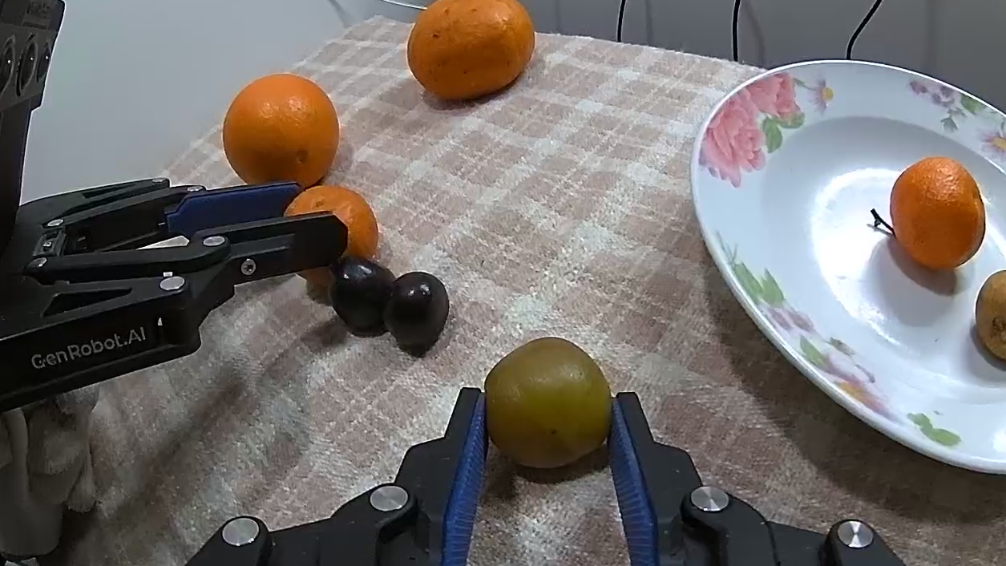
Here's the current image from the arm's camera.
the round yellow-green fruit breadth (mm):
30
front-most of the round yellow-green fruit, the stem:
round yellow-green fruit
